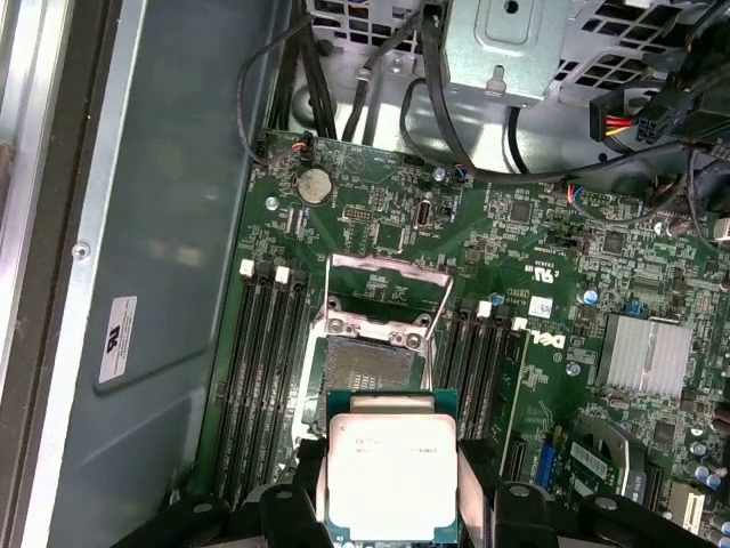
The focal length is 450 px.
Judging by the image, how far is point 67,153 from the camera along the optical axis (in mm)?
120

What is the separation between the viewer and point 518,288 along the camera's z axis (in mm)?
268

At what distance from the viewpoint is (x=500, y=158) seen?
0.922 feet

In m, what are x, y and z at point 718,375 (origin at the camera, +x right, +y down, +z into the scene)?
(0.211, 0.057, 0.267)

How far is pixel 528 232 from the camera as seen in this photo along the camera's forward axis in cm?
26.8

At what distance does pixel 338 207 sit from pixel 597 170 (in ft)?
0.49

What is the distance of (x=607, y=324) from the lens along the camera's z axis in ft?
0.87

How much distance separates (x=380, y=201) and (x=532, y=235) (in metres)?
0.09

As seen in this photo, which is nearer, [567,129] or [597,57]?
[597,57]

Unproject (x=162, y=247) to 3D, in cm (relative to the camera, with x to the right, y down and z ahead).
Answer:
(-8.2, -1.3, 18.2)

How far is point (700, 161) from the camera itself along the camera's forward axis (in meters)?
0.26

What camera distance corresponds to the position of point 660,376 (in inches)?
10.03

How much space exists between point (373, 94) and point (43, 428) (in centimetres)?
24.4

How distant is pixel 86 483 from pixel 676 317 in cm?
30.9

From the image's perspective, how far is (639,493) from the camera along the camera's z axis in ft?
0.65

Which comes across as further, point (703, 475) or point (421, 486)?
point (703, 475)

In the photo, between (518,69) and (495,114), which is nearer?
(518,69)

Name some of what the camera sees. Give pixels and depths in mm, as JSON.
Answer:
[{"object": "board", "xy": [548, 252], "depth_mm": 268}]
